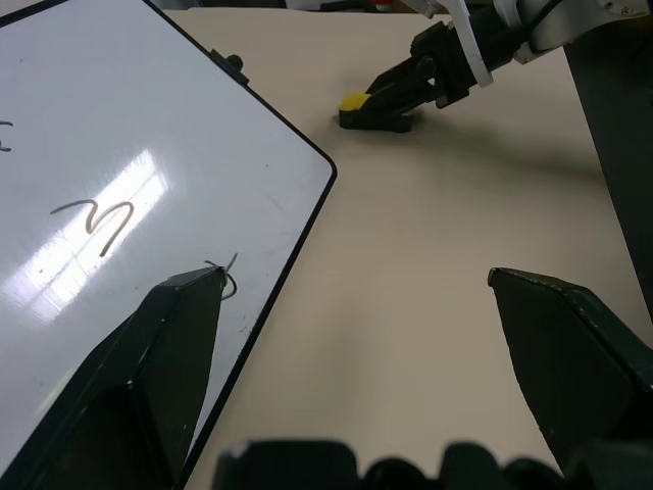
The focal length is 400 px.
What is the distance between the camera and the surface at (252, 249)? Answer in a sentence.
The image puts the surface at (252, 249) at a depth of 23.6cm.
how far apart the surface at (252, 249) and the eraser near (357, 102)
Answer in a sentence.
The distance from the surface at (252, 249) to the eraser near (357, 102) is 19.9cm.
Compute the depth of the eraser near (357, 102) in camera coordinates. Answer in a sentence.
The eraser near (357, 102) has a depth from the camera of 36.5cm.
